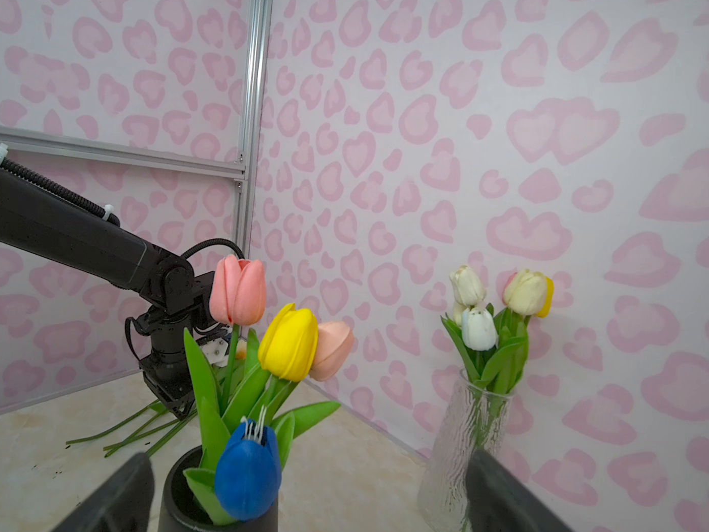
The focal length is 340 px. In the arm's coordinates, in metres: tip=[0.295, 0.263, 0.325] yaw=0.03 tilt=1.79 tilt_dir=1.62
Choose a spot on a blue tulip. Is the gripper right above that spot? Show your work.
Blue tulip: at (248, 470)
Spot straight below the gripper: below the picture
Error right in the picture: about -0.019 m
Error up in the picture: about 0.052 m
Picture right, in the arm's axes = (cos(yaw), sin(yaw)) = (cos(0.03), sin(0.03)) = (1.000, 0.030)
Picture up, in the arm's axes = (-sin(yaw), cos(yaw)) = (-0.030, 1.000)
Move = error right * picture right + error up * picture up = -0.019 * (1.000, 0.030) + 0.052 * (-0.030, 1.000) = (-0.021, 0.051) m
Target = tip + move = (0.295, 0.263) + (-0.021, 0.051) = (0.274, 0.314) m
Length of the move = sqrt((-0.021)^2 + 0.051^2) = 0.055 m
Lined up (within 0.02 m)? 0.055 >= 0.02, so no
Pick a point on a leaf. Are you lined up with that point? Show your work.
Leaf: at (200, 478)
Spot straight below the gripper: below the picture
Error right in the picture: about -0.044 m
Error up in the picture: about 0.067 m
Picture right, in the arm's axes = (cos(yaw), sin(yaw)) = (cos(0.03), sin(0.03)) = (1.000, 0.030)
Picture up, in the arm's axes = (-sin(yaw), cos(yaw)) = (-0.030, 1.000)
Move = error right * picture right + error up * picture up = -0.044 * (1.000, 0.030) + 0.067 * (-0.030, 1.000) = (-0.046, 0.066) m
Target = tip + move = (0.295, 0.263) + (-0.046, 0.066) = (0.249, 0.329) m
Length of the move = sqrt((-0.046)^2 + 0.066^2) = 0.080 m
Lined up (within 0.02 m)? 0.080 >= 0.02, so no
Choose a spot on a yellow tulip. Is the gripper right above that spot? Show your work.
Yellow tulip: at (288, 345)
Spot straight below the gripper: below the picture
Error right in the picture: about -0.007 m
Error up in the picture: about 0.113 m
Picture right, in the arm's axes = (cos(yaw), sin(yaw)) = (cos(0.03), sin(0.03)) = (1.000, 0.030)
Picture up, in the arm's axes = (-sin(yaw), cos(yaw)) = (-0.030, 1.000)
Move = error right * picture right + error up * picture up = -0.007 * (1.000, 0.030) + 0.113 * (-0.030, 1.000) = (-0.010, 0.113) m
Target = tip + move = (0.295, 0.263) + (-0.010, 0.113) = (0.285, 0.376) m
Length of the move = sqrt((-0.010)^2 + 0.113^2) = 0.113 m
Lined up (within 0.02 m)? 0.113 >= 0.02, so no
